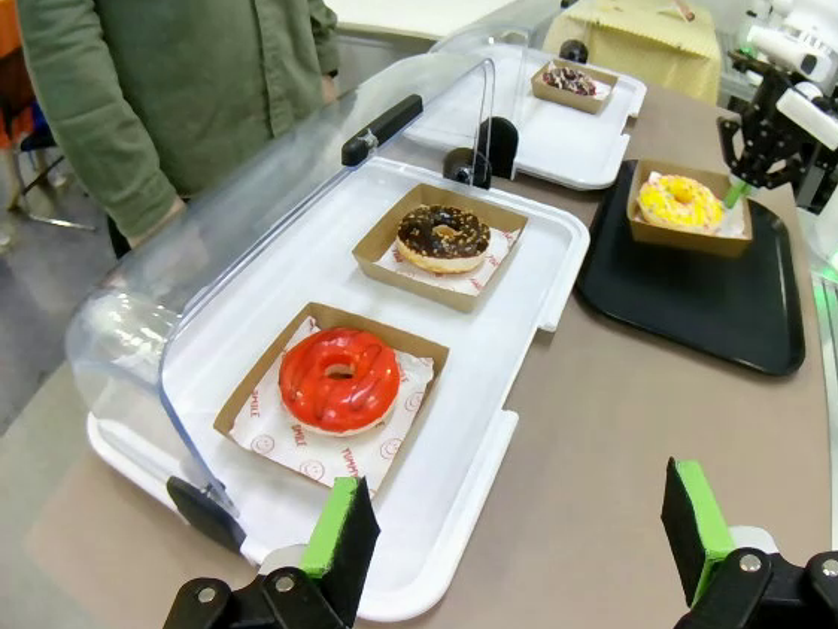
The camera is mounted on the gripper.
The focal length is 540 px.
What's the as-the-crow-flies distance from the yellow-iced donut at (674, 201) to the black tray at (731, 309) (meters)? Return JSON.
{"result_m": 0.134}
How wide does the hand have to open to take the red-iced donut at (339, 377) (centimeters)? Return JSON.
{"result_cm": 8.8}
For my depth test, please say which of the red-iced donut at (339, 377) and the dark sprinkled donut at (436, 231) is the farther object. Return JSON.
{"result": "dark sprinkled donut"}
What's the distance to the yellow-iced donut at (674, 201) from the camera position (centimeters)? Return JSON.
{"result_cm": 55.6}
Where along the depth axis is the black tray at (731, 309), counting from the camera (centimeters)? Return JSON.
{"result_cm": 55.4}
